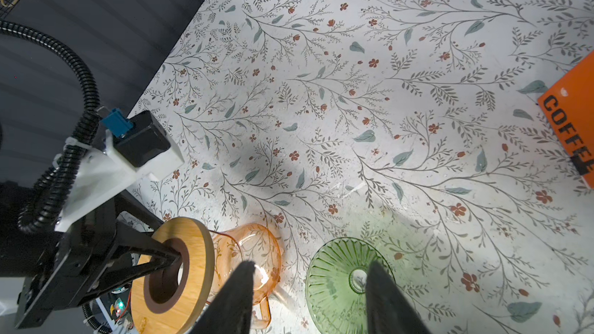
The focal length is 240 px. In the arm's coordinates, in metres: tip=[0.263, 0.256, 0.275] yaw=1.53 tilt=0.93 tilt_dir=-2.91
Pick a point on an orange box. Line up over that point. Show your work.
Orange box: pixel (586, 103)
Going straight down, the gripper lands at: (374, 256)
Error right in the picture ≈ 0.232 m
Error up in the picture ≈ 0.134 m
Picture right, in the arm's axes = (cos(yaw), sin(yaw)) = (cos(1.53), sin(1.53)) = (0.041, 0.999)
Picture up, in the arm's axes = (-sin(yaw), cos(yaw)) = (-0.999, 0.041)
Move = error right × picture right + error up × picture up = 0.232 × (0.041, 0.999) + 0.134 × (-0.999, 0.041) = (-0.124, 0.237) m
Target = tip + move = (0.263, 0.256) + (-0.124, 0.237) = (0.139, 0.493) m
Length of the move = √((-0.124)² + 0.237²) = 0.267 m
Lined up already (within 0.02 m)? 0.267 ≥ 0.02, so no
